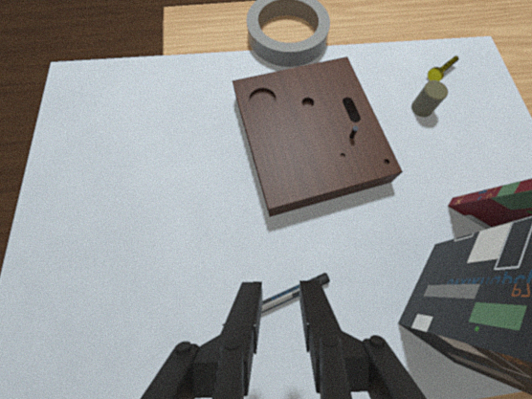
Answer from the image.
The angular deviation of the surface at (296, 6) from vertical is 0°.
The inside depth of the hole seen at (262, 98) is 0.006 meters.
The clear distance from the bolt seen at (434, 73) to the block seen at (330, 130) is 0.101 meters.
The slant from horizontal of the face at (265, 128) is 0°.
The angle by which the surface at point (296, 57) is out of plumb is 0°.
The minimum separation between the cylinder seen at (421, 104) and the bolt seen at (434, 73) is 0.029 meters.
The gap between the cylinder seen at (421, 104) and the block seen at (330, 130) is 0.062 meters.
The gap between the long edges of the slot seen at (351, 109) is 0.012 meters.
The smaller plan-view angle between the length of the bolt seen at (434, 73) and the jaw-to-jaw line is 39°.
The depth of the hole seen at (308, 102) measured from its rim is 0.008 meters.
